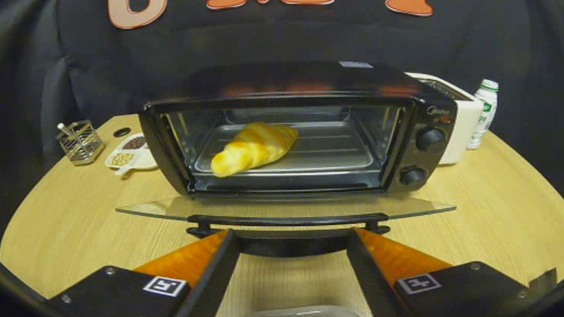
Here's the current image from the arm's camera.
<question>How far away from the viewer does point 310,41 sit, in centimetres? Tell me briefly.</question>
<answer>67.2 cm or so.</answer>
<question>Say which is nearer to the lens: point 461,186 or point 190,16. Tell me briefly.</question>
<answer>Point 461,186, I think.</answer>
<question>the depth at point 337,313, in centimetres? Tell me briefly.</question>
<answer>About 20.5 cm.</answer>
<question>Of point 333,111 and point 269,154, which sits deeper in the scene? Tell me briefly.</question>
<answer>Point 333,111 is farther.</answer>
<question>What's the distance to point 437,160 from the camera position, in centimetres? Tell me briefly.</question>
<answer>Approximately 26.2 cm.</answer>
